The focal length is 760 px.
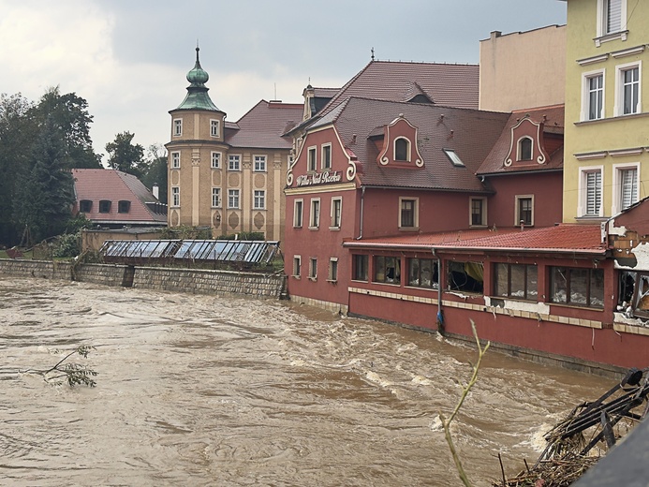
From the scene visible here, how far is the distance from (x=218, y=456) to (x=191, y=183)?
1843 inches

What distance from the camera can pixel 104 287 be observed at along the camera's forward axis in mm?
46812

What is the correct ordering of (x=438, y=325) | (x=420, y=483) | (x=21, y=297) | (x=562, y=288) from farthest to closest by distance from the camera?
1. (x=21, y=297)
2. (x=438, y=325)
3. (x=562, y=288)
4. (x=420, y=483)

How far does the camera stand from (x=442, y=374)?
19672 millimetres

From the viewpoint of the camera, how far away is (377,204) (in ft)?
106

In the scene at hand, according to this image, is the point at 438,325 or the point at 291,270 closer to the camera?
the point at 438,325

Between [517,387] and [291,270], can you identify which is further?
[291,270]

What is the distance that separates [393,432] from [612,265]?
817 cm

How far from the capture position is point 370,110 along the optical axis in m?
35.4

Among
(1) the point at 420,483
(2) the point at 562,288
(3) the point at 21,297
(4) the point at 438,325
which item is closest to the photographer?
(1) the point at 420,483

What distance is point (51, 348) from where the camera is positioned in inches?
906

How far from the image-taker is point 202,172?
57.9m

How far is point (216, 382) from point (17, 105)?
195ft

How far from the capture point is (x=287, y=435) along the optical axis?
13523 mm

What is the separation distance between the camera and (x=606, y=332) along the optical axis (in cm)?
1903

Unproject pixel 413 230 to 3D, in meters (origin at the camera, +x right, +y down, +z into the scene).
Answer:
(3.87, -0.55, 33.03)

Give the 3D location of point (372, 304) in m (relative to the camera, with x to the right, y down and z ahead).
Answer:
(1.89, 2.43, 30.03)

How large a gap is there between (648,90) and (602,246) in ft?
20.0

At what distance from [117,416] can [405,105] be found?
2527 centimetres

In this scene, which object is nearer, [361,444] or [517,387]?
[361,444]

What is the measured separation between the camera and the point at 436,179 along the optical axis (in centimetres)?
3359

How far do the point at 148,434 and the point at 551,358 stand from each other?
38.4ft

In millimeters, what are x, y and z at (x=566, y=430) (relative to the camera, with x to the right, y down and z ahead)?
(2069, 1600, 6504)
